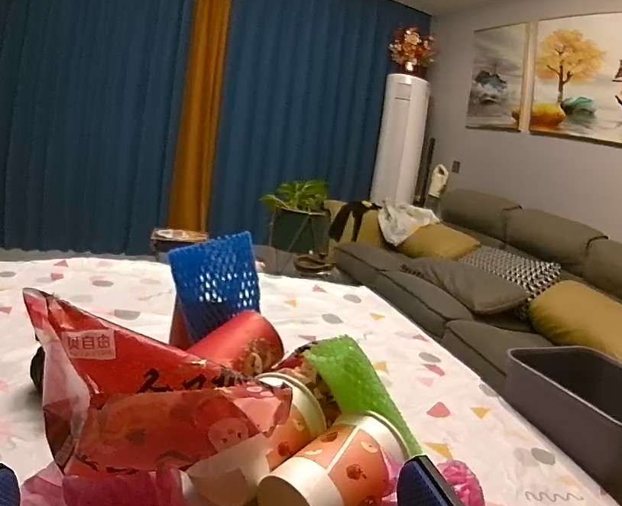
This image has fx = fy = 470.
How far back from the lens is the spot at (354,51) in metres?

3.63

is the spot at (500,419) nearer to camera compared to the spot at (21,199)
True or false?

True

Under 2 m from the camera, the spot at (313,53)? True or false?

False

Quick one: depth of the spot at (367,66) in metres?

3.69

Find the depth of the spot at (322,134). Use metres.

3.68

